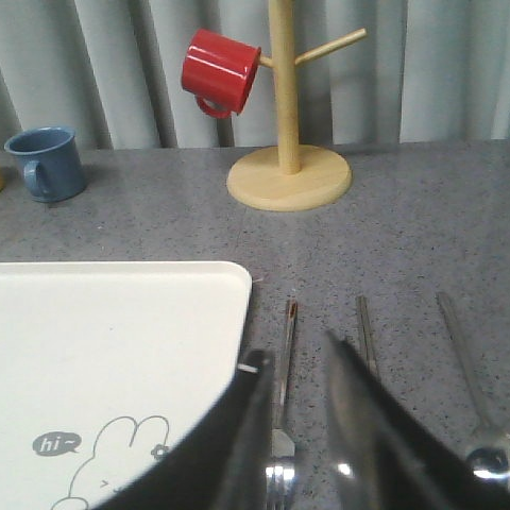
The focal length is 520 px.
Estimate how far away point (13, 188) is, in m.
0.647
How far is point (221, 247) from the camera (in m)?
0.524
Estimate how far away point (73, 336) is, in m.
0.430
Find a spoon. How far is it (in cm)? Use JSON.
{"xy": [494, 456], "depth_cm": 32.5}
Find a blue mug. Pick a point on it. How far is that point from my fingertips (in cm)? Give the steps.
Where the fingertips would meet: pixel (305, 386), depth ≈ 11.7 cm
Blue mug: pixel (44, 151), depth ≈ 57.7 cm
Ahead = object depth - fingertip depth = 57.7 - 11.7 = 46.0 cm
Right of the fingertips ≈ -27.4 cm
Down from the fingertips ≈ -13.2 cm
Straight-line distance = sqrt(ahead^2 + right^2 + down^2) = sqrt(46.0^2 + (-27.4)^2 + (-13.2)^2) = 55.1 cm
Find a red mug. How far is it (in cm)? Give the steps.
Position in the image: (221, 64)
Edge pixels: (182, 64), (250, 87)
Size in pixels = sqrt((250 - 182)^2 + (87 - 64)^2) = 72 px
True size ≈ 7.0 cm
Depth = focal length * true size / size in pixels = 520 * 7.0 / 72 = 50.6 cm
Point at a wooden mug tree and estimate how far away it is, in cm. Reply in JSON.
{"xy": [291, 175], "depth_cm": 61.3}
